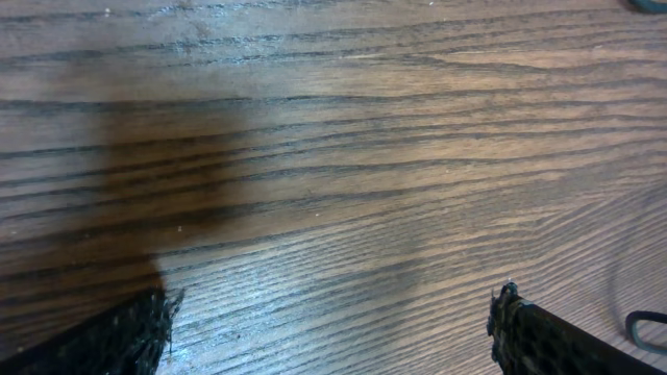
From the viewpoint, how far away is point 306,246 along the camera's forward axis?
0.364 feet

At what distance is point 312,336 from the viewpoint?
0.390 ft

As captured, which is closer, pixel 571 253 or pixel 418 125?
pixel 418 125

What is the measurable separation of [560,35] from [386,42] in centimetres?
8.1

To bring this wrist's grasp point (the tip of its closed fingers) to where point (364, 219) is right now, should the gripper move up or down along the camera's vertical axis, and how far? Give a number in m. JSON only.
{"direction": "up", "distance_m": 0.023}

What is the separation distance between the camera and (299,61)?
98 millimetres

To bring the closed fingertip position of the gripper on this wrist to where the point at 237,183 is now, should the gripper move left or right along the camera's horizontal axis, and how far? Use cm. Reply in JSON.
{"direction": "left", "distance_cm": 2.8}

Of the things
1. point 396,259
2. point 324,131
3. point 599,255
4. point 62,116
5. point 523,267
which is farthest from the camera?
point 599,255

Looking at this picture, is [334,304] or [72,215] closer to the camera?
[72,215]

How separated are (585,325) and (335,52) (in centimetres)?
20.0

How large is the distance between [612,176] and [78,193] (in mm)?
219

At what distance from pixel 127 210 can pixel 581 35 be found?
0.588 ft

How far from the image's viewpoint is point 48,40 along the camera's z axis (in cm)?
7.6

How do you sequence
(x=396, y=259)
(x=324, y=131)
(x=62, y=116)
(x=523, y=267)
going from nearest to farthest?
(x=62, y=116)
(x=324, y=131)
(x=396, y=259)
(x=523, y=267)

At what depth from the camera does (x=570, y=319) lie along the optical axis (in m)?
0.178

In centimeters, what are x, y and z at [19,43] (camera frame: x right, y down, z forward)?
(-7.0, -3.2, 7.4)

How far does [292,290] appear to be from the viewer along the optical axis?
11.2 cm

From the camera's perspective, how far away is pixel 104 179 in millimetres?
86

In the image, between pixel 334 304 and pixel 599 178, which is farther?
pixel 599 178

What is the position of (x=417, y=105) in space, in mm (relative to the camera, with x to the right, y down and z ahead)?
(28, -28, 116)

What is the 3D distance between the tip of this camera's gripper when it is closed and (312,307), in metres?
0.024

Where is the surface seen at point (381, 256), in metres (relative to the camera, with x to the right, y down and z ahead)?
(0.017, 0.025, 0.123)

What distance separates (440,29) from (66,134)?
113mm

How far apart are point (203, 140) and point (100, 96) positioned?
26 millimetres

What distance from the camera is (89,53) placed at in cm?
7.9

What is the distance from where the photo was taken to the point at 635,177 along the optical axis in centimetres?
17.5

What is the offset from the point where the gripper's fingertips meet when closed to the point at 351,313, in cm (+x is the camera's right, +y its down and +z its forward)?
(0.7, 1.2, 2.8)
